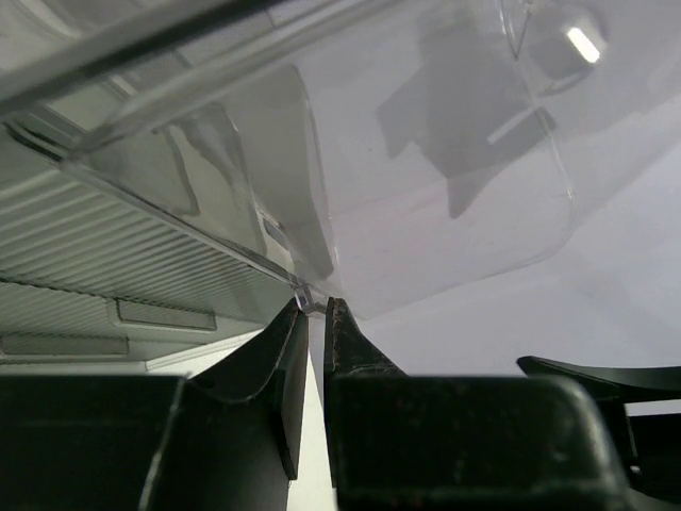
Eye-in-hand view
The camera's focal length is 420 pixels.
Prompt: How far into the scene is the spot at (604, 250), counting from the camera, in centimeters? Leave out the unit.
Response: 70.3

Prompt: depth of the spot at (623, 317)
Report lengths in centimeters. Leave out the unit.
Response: 66.9

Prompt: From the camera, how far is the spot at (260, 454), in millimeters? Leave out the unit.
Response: 59

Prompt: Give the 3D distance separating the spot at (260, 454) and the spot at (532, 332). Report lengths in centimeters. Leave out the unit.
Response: 73.5

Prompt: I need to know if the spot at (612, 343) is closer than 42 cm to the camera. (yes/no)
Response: No

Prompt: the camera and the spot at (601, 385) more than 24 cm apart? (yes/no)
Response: Yes

